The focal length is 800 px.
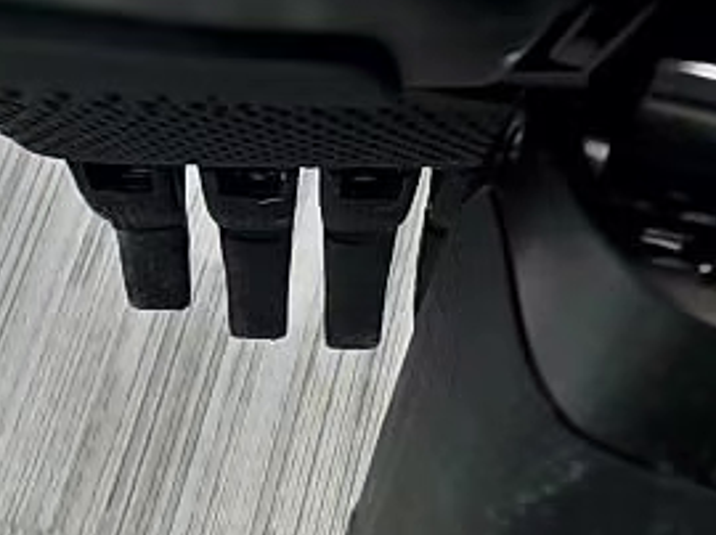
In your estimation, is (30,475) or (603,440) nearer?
(603,440)

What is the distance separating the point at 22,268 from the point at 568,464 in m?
0.70

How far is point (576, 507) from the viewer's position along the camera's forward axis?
0.06 meters

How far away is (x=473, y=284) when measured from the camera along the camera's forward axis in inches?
2.65

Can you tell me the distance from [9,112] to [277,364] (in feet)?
1.79

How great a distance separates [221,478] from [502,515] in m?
0.56

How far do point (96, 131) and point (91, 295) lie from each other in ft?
2.03

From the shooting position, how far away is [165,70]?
0.06 meters

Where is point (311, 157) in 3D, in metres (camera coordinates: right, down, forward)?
(-0.005, -0.012, 0.090)

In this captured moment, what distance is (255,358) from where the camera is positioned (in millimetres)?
621

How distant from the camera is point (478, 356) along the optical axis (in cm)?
6.6

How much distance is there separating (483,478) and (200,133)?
0.04 metres

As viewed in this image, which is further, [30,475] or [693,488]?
[30,475]

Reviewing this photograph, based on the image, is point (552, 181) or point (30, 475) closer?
point (552, 181)

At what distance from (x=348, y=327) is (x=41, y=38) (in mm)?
138

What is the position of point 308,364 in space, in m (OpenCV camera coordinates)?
(-0.038, 0.074, 0.611)

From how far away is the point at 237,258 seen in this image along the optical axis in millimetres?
173

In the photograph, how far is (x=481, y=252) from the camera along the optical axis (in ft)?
0.22

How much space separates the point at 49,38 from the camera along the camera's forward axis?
57 mm

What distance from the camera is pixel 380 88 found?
6.2 cm

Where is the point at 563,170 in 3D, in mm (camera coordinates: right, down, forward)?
(15, -7, 61)
